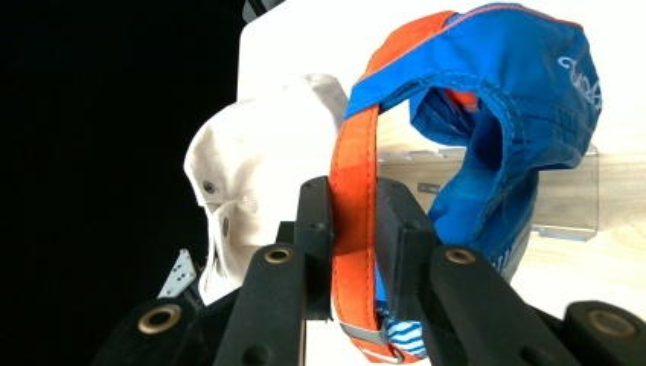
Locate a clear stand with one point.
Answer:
[569,199]

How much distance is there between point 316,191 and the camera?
104mm

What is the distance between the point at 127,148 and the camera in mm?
980

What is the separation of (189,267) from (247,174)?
263mm

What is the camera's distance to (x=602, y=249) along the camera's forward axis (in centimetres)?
26.0

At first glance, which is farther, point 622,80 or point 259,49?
point 259,49

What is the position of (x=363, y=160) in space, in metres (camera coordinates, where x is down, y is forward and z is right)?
(-0.008, 0.115, 0.014)

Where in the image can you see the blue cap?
[503, 98]

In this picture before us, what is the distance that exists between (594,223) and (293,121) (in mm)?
252

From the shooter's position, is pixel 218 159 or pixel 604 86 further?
pixel 604 86

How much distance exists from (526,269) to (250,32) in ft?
1.991

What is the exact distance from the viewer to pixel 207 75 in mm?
1255

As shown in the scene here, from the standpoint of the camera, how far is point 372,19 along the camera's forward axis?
0.433 metres

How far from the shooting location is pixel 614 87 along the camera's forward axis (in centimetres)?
25.9

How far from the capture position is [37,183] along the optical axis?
0.815 metres

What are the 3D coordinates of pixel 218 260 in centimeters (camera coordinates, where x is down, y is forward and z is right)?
(5.2, 22.1, -6.9)

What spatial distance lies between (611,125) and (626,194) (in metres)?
0.055

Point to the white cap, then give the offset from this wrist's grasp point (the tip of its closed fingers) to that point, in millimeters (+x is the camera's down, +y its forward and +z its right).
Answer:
[259, 153], offset (-27, 122, -53)

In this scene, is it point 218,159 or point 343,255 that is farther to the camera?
point 218,159

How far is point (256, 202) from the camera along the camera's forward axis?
23.8cm
